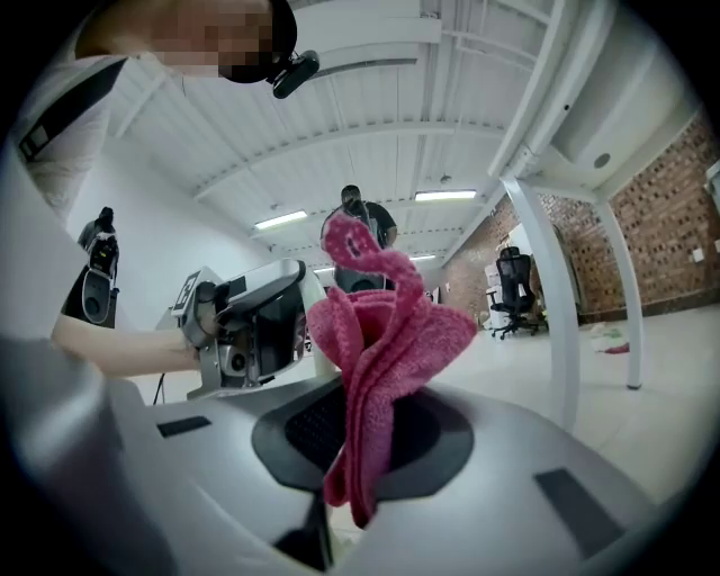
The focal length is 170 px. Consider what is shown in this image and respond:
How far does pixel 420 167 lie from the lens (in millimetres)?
2516

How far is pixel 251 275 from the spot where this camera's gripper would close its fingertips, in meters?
0.126

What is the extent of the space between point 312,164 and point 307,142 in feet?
1.579

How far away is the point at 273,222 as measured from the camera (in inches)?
120.60

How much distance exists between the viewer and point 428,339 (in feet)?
0.236

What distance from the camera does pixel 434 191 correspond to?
2.622 metres

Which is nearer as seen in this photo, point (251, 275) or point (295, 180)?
point (251, 275)

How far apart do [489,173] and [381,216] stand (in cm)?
305.0

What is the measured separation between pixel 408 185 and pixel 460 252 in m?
2.914

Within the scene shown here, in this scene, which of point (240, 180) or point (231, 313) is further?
point (240, 180)

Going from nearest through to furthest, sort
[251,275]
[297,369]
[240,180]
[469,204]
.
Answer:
1. [251,275]
2. [297,369]
3. [240,180]
4. [469,204]

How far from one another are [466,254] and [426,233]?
1.314m

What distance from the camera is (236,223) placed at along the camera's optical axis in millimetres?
3335

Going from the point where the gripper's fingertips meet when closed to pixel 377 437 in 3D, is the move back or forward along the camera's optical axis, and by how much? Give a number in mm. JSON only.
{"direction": "back", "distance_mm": 35}

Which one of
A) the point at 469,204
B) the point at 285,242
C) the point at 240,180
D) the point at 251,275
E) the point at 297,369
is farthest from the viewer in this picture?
the point at 285,242

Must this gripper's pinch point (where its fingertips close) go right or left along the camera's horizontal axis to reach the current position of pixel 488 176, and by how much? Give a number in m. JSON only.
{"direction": "right", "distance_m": 2.440}

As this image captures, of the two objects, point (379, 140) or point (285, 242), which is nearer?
point (379, 140)

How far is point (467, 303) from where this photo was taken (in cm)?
463.5

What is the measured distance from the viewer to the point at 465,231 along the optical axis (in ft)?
14.095

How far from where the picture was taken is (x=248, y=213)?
3.166 m

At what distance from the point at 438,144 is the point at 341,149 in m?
1.495

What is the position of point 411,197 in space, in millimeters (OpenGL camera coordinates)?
(990, 1957, -3313)

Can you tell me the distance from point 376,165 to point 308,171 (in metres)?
1.142

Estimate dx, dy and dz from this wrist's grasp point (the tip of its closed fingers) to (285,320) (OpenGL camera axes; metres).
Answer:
(-0.084, 0.017, -0.075)

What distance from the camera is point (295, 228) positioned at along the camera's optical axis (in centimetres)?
408.2

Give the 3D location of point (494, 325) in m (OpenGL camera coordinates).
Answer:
(2.545, -0.725, -2.831)

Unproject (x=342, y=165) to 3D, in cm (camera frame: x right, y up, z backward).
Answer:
(-36.9, 203.9, -244.6)
